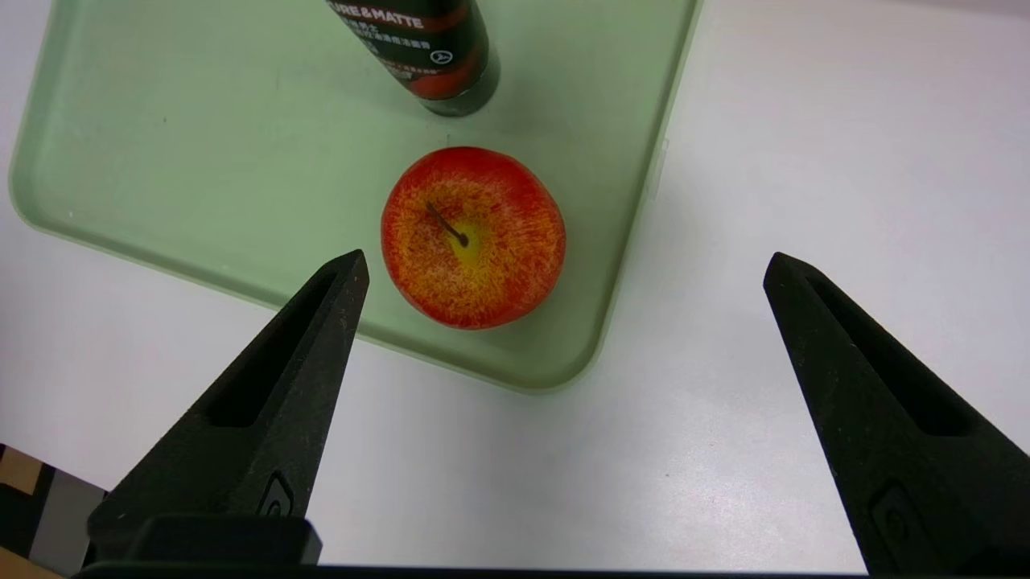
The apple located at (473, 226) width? Around 2.9 in.
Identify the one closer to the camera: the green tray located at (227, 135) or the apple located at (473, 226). The apple.
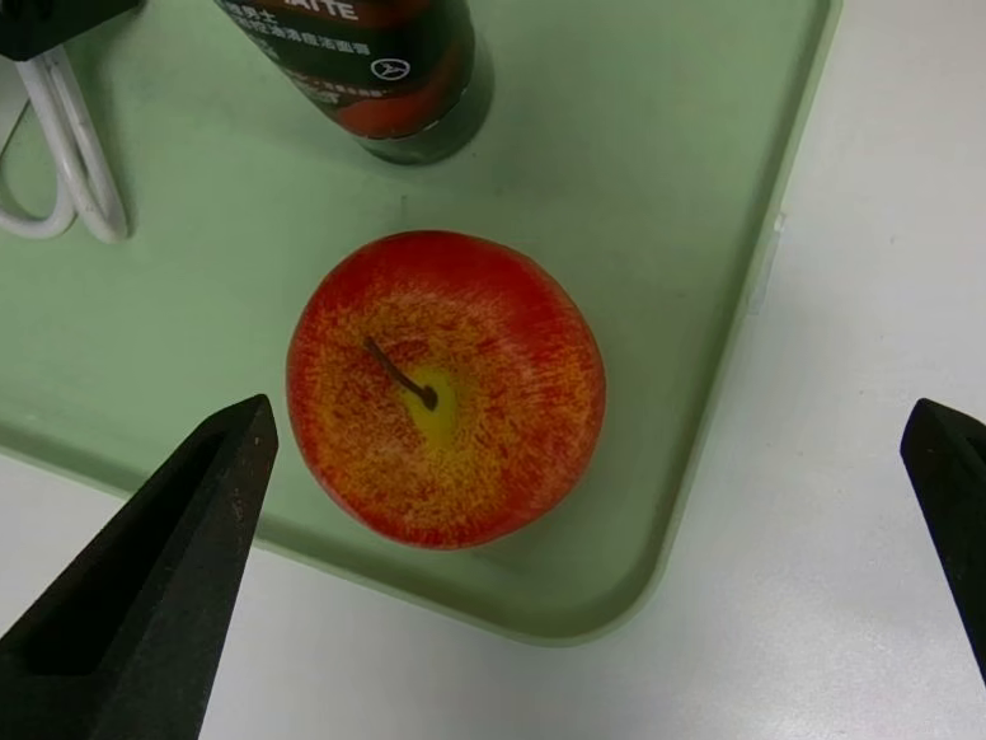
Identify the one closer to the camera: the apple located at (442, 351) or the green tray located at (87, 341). The apple.
